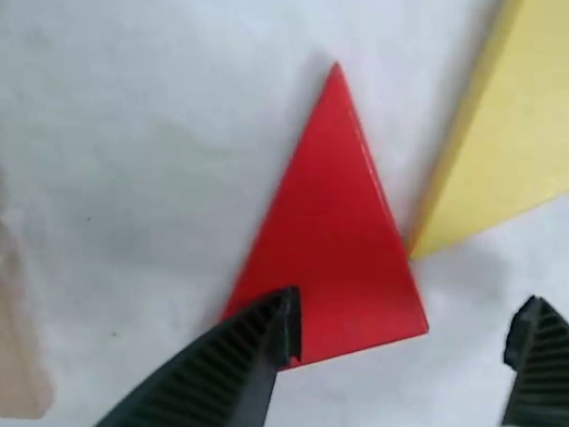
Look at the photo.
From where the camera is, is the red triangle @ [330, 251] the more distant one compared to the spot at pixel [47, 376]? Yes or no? No
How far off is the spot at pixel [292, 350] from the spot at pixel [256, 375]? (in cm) 2.0 cm
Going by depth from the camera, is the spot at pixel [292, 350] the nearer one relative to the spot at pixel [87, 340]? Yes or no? Yes
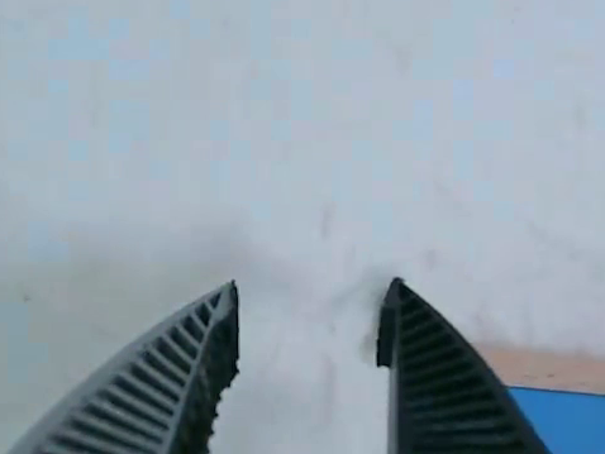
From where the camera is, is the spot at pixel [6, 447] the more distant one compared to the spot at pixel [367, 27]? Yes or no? No
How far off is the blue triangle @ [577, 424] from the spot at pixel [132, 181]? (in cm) 14.5 cm
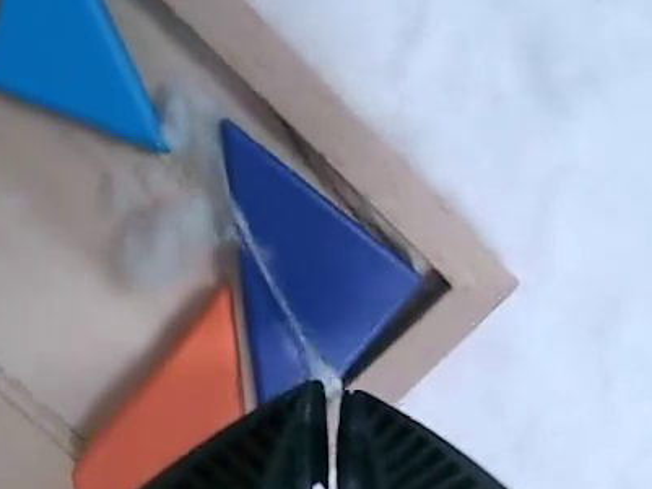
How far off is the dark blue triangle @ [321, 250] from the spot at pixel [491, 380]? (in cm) 4.7 cm
